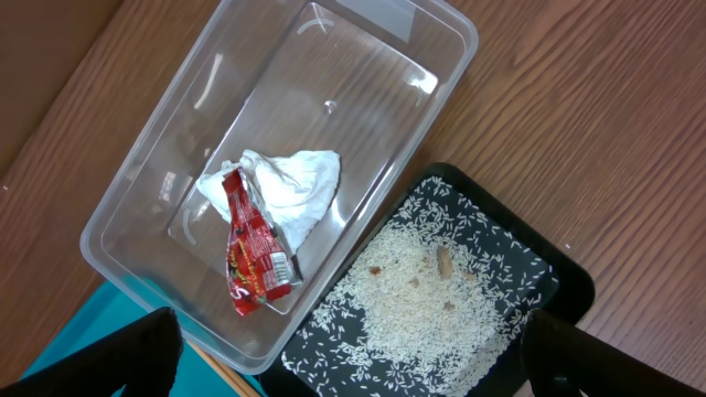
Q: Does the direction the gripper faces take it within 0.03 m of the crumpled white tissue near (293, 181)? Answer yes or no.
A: no
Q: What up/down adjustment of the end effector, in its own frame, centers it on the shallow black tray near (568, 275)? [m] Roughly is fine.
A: down: 0.13
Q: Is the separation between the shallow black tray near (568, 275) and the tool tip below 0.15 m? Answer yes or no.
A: no
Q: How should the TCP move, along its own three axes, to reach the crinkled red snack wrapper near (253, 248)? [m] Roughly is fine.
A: left: 0.09 / down: 0.11 / forward: 0.22
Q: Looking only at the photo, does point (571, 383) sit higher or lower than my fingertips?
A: lower
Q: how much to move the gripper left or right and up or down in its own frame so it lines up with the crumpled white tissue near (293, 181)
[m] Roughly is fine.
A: left: 0.06 / down: 0.06
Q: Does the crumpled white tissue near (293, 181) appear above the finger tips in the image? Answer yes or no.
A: yes
